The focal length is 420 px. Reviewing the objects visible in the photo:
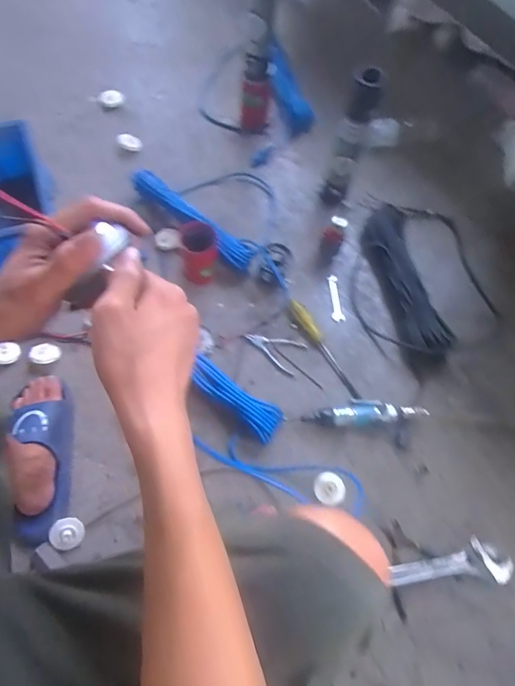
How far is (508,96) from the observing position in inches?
48.33

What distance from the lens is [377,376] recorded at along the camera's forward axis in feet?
2.94

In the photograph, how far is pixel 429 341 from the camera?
0.91 metres

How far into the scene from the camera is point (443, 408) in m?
0.87

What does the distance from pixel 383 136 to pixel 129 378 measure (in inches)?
44.68

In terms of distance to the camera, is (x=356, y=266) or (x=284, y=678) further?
(x=356, y=266)

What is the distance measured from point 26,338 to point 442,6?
150.8 cm

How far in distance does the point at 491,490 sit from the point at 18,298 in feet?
2.93

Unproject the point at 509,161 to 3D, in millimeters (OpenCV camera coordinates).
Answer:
(668, -481, 1152)

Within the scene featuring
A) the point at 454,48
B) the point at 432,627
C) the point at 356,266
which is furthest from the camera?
the point at 454,48

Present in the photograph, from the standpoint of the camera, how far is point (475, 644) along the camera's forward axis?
72.5 cm

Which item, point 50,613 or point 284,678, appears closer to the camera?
point 284,678

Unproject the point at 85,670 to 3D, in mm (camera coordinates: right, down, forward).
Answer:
(-131, 250, 317)

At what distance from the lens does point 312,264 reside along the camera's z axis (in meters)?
1.02

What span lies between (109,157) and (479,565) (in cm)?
124.7

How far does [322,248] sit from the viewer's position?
1008 mm

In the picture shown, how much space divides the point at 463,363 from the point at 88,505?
0.79 metres

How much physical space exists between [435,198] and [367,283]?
34.4 cm

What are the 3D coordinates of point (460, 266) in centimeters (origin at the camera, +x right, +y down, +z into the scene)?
(48.4, -18.3, 103.0)

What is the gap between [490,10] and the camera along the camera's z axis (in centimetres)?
123.3

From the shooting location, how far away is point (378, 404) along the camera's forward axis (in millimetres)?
857

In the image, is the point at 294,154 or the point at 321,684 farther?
the point at 294,154

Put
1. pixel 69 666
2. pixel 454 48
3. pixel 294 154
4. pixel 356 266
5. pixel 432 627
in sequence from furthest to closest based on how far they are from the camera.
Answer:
pixel 454 48
pixel 294 154
pixel 356 266
pixel 432 627
pixel 69 666
